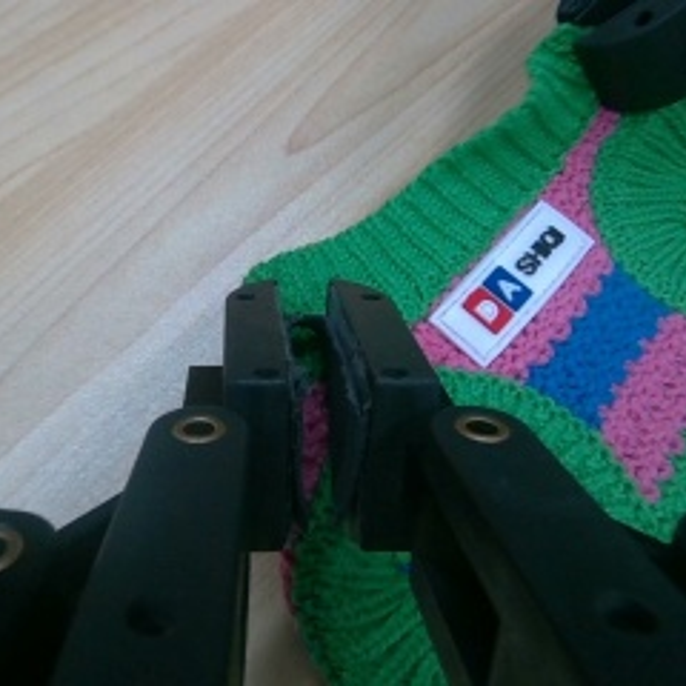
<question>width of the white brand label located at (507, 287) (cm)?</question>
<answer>The white brand label located at (507, 287): about 1.4 cm.</answer>
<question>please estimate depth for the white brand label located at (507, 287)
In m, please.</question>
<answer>Around 0.123 m.</answer>
